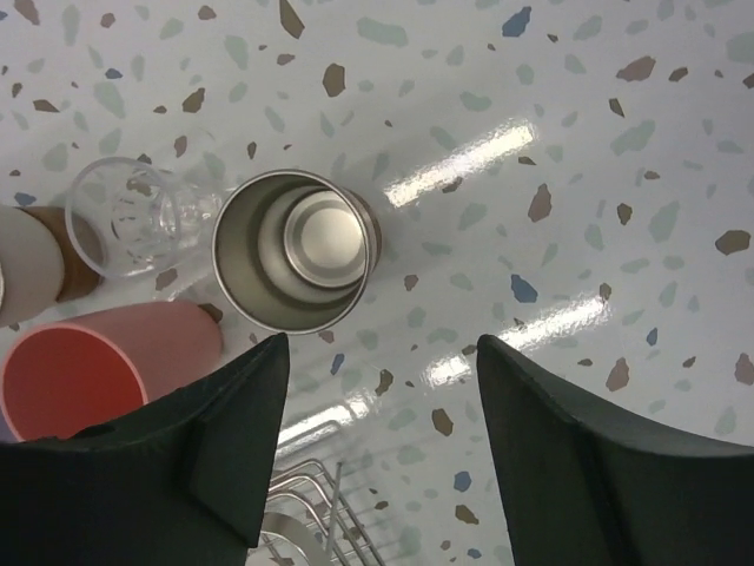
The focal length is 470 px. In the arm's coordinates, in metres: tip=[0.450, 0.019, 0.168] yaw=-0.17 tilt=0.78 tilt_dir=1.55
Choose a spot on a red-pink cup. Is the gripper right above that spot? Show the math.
Red-pink cup: at (79, 372)
Going straight down, the gripper lands at: (417, 292)
Offset right in the picture ~ -0.186 m
Offset up in the picture ~ -0.041 m
Picture right, in the arm's axes = (cos(yaw), sin(yaw)) = (cos(-0.17), sin(-0.17)) = (0.986, -0.169)
Picture up, in the arm's axes = (-sin(yaw), cos(yaw)) = (0.169, 0.986)
Move = offset right * picture right + offset up * picture up = -0.186 * (0.986, -0.169) + (-0.041) * (0.169, 0.986) = (-0.190, -0.009) m
Target = tip + move = (0.450, 0.019) + (-0.190, -0.009) = (0.260, 0.010) m
Distance to move = sqrt((-0.190)**2 + (-0.009)**2) = 0.190 m
Lined up (within 0.02 m)? 0.190 >= 0.02, so no
